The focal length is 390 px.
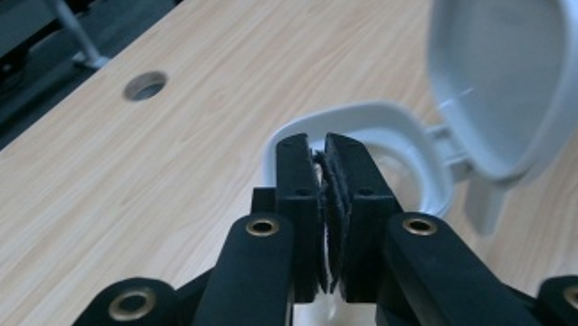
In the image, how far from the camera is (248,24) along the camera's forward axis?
1.507 feet

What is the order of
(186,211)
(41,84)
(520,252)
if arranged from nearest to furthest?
(520,252) < (186,211) < (41,84)

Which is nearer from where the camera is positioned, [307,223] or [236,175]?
[307,223]

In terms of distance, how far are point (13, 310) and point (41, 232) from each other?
6.5cm

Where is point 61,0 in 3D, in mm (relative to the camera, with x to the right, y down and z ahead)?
(-896, -639, 1532)

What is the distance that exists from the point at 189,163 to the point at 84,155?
4.47 inches

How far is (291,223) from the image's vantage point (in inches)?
3.01

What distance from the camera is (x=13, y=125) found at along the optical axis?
1619 mm

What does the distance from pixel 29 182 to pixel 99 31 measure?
188.9cm

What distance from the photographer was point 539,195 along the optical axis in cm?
25.1

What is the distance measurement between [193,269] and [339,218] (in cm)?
20.4

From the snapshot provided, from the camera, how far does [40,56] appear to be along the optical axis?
195.1 cm

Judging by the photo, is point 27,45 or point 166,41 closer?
point 166,41

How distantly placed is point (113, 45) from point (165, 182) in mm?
1777

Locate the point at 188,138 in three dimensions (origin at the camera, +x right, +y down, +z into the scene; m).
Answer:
(-0.092, -0.022, 0.353)

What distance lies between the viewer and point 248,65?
0.406 meters

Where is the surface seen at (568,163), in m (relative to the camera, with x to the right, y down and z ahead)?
(0.191, 0.000, 0.262)

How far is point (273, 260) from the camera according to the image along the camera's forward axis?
0.217 feet

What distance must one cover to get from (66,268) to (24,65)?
1998 millimetres

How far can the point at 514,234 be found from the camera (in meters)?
0.237

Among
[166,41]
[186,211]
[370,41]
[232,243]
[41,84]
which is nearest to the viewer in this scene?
[232,243]

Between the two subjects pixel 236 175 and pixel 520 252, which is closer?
pixel 520 252

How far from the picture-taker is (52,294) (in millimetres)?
275
